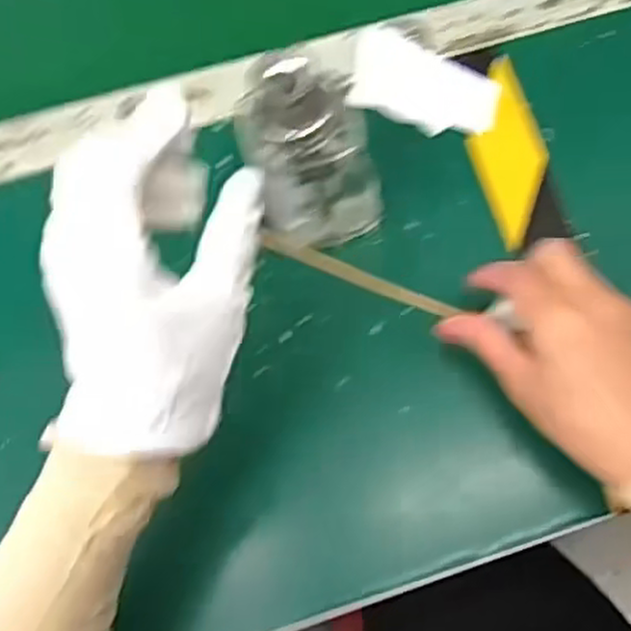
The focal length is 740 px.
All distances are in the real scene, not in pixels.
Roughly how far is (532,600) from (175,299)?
419 mm

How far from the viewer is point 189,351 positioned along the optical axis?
30.3 cm

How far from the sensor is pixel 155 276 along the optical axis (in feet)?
0.964

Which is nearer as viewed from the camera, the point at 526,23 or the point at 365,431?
the point at 365,431

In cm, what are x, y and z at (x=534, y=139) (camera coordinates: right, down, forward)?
(13.6, -10.9, 43.9)

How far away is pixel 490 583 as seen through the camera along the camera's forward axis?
58.5 centimetres

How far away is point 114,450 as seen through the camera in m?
0.311

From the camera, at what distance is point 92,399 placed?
31.6cm

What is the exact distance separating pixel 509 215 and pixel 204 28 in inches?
28.60

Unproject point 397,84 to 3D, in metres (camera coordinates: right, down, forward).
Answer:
(0.055, -0.148, 0.472)

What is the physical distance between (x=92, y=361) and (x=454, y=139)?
0.258 metres

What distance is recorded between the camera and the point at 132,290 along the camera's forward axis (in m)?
0.286

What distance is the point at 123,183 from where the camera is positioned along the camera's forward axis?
281 millimetres

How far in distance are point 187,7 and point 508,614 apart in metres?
0.835

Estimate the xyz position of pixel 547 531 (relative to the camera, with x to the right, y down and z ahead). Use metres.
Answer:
(0.121, 0.112, 0.366)

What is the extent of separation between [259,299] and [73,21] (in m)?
0.677

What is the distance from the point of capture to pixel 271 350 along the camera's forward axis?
428 millimetres

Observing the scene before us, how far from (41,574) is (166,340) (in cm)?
10.8

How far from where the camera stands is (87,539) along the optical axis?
312 mm
